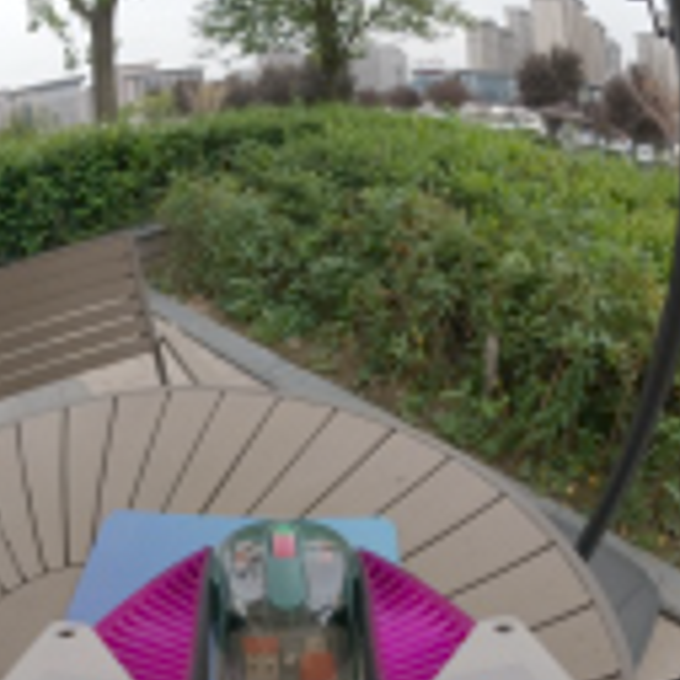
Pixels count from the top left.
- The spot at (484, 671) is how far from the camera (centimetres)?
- roughly 7.6 centimetres
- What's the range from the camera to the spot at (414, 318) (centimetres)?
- roughly 179.8 centimetres
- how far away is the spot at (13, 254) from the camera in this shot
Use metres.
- roughly 2.660 metres
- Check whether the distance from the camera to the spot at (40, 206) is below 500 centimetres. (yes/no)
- yes
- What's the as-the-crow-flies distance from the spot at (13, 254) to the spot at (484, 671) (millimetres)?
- roughly 3523 millimetres
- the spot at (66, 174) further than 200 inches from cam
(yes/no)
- no
